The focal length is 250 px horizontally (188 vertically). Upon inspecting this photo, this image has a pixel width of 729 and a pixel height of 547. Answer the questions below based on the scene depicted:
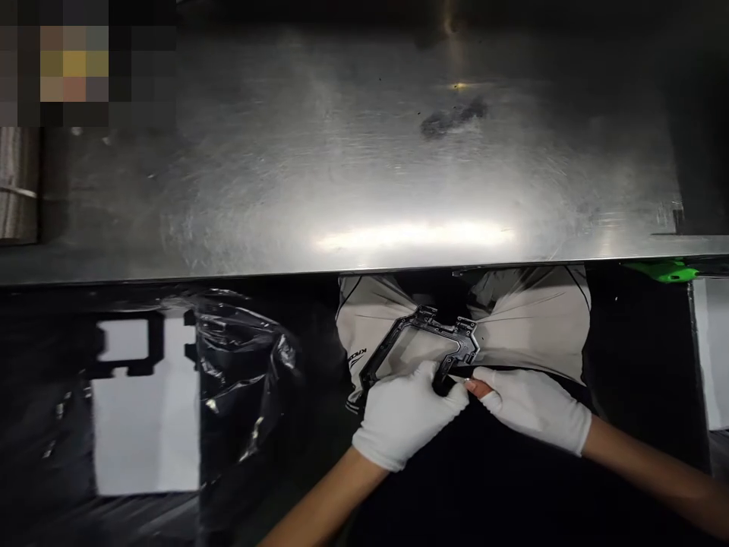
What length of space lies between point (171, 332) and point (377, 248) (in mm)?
577

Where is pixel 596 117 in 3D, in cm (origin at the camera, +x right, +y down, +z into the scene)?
(25.8, -24.6, 21.3)

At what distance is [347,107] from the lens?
1.028 ft

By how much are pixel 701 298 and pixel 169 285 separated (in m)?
1.07

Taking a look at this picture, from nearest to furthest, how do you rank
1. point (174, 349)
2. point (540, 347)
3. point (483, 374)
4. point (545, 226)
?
point (545, 226) < point (483, 374) < point (540, 347) < point (174, 349)

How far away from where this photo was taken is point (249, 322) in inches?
19.11

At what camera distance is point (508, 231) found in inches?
9.48

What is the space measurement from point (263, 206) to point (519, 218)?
0.933ft

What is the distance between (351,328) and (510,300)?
0.30 meters

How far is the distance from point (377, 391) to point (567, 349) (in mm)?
299

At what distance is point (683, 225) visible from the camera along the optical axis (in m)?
0.17

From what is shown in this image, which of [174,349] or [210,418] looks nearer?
[210,418]

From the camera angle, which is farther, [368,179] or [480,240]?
[368,179]

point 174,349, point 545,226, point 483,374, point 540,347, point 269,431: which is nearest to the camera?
point 545,226

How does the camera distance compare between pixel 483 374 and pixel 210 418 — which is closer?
pixel 483 374

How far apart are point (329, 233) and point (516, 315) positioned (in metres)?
0.32

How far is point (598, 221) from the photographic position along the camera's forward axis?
0.679 ft

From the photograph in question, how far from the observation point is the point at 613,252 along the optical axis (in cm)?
20.3

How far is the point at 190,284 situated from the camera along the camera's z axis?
494mm

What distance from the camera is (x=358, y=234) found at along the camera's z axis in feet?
0.97

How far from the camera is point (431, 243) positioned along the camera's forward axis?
269 millimetres

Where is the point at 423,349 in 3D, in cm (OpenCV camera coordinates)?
(9.7, 17.3, 42.1)

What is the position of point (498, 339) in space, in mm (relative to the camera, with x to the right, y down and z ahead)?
(211, 148, 363)
